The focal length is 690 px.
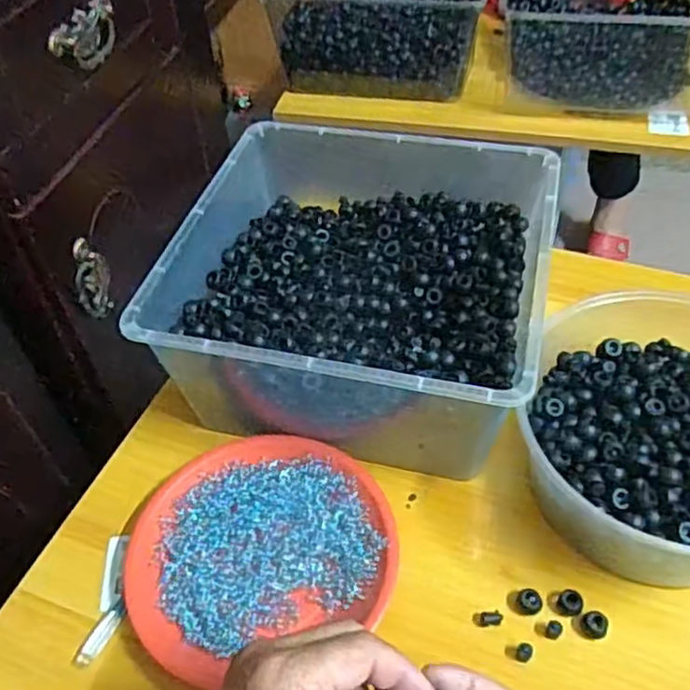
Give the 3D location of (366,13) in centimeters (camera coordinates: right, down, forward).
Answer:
(3.2, -49.0, 102.3)

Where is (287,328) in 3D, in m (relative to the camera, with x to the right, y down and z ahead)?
(-0.048, -0.014, 0.574)

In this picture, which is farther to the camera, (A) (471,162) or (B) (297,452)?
(A) (471,162)

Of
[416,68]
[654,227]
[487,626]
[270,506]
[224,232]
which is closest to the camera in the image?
[487,626]

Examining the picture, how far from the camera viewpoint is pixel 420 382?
456 mm

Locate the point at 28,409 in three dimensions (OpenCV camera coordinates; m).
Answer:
(-0.296, 0.061, 0.646)

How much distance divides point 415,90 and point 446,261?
0.446 m

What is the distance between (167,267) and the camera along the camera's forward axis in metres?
0.556

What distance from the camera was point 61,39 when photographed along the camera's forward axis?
1.830 feet

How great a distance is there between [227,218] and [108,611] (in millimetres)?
349

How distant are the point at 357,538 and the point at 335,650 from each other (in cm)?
21.3

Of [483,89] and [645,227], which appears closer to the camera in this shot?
[483,89]

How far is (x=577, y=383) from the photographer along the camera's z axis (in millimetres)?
555

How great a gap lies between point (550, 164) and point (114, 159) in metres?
0.411

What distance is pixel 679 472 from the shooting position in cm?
48.4

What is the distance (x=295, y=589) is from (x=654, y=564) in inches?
9.78

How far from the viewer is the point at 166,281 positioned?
0.555 m

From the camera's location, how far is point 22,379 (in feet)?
2.074

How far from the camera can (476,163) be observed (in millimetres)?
653

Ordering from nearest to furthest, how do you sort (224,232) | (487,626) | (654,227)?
1. (487,626)
2. (224,232)
3. (654,227)

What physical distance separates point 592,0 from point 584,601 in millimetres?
945

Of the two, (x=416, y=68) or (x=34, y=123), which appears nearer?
(x=34, y=123)

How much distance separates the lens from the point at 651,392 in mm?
538
